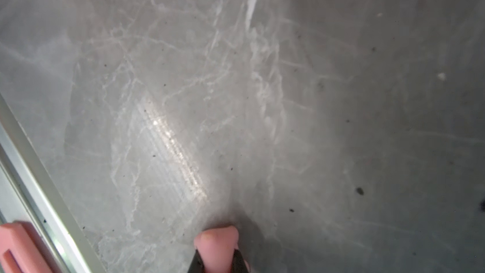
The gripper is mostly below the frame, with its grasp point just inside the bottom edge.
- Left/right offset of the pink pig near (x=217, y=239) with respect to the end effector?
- 1 mm to the right.
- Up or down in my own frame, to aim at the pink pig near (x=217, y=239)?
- Up.
